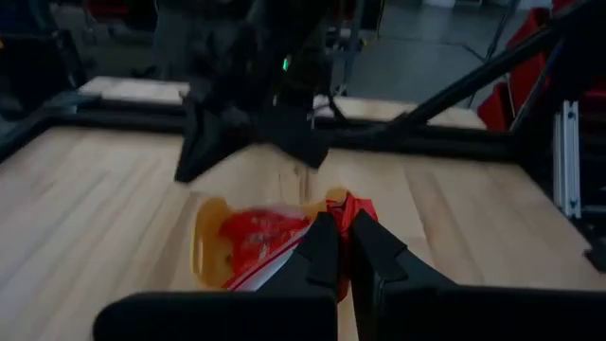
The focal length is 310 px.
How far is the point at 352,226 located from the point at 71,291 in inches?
11.50

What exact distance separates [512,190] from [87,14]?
351.0 centimetres

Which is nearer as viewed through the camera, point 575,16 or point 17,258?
point 17,258

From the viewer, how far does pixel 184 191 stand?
373 mm

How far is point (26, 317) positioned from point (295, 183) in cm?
28.2

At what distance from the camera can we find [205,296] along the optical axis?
0.118ft

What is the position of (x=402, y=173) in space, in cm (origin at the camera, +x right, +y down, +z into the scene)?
(13.8, 0.1, 43.3)

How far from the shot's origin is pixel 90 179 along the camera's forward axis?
1.236ft

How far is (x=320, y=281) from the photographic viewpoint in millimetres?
61

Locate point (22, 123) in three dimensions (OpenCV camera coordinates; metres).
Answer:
(-0.398, -0.070, 0.427)

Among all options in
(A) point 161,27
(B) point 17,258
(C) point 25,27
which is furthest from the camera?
(C) point 25,27

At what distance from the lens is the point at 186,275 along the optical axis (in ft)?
0.94

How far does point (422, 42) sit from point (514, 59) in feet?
12.59

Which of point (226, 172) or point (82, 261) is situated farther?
point (226, 172)

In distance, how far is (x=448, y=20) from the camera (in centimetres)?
428.5

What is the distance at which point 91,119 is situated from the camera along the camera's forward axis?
46.0 cm

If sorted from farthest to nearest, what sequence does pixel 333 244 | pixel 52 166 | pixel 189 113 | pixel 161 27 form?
1. pixel 52 166
2. pixel 189 113
3. pixel 161 27
4. pixel 333 244

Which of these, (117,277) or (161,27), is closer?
(161,27)

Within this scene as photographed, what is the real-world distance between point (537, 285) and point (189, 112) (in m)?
0.37

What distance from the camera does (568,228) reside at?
0.37 metres

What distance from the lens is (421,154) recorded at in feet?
1.55

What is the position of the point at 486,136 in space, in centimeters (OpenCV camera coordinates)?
(29.3, -5.9, 49.3)

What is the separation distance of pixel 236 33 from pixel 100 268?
9.68 inches
